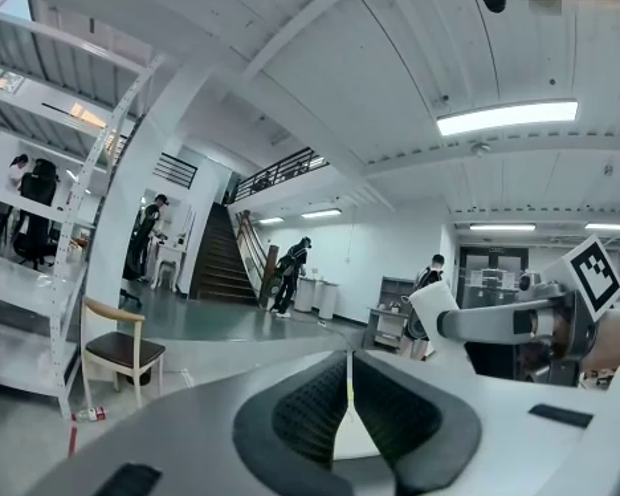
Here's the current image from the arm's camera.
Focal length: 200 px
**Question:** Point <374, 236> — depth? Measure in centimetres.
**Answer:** The distance from the camera to point <374, 236> is 376.2 cm.

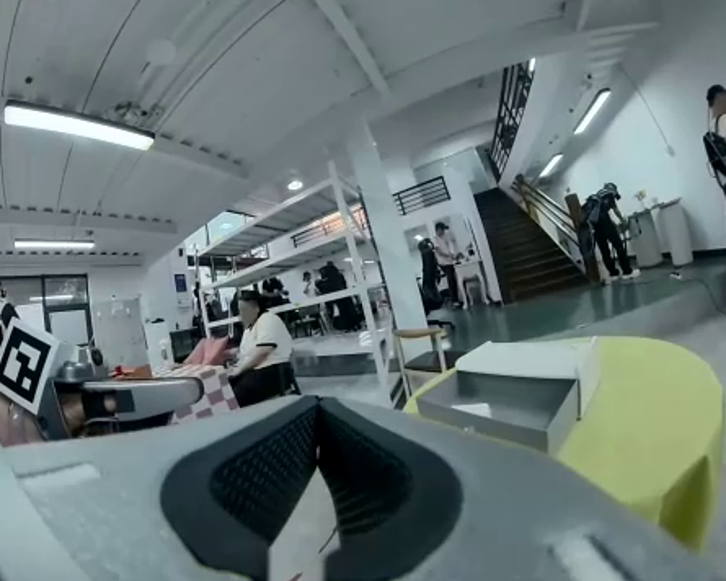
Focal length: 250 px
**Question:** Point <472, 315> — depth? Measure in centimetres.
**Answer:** The distance from the camera to point <472, 315> is 332.7 cm.

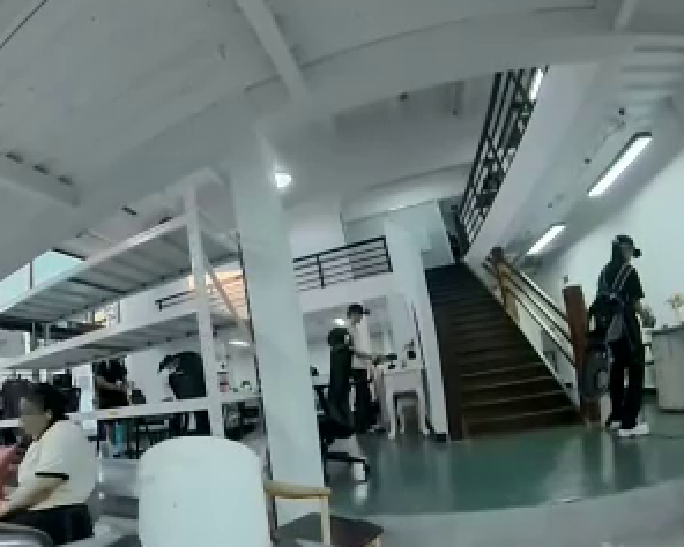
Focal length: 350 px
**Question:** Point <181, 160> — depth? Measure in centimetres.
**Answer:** The distance from the camera to point <181, 160> is 219.8 cm.

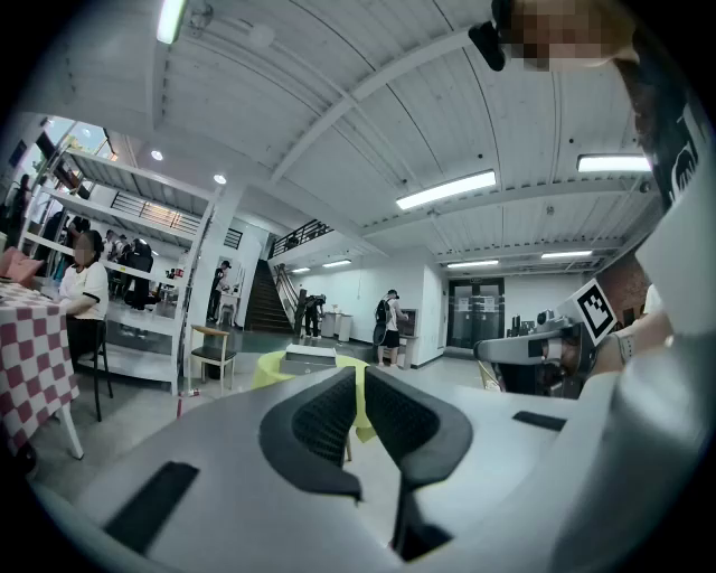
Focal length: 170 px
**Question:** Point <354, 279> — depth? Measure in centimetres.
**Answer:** The distance from the camera to point <354, 279> is 491.1 cm.

